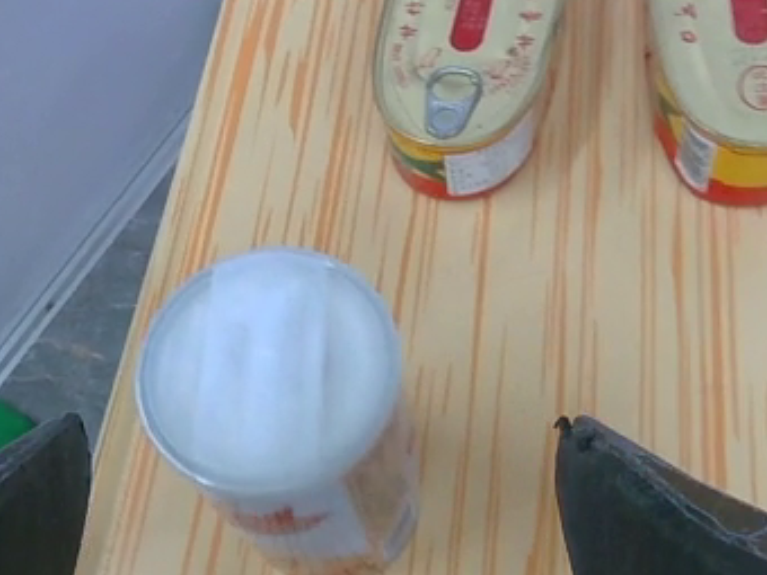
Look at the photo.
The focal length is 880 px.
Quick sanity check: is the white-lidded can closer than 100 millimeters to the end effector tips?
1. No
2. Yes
2
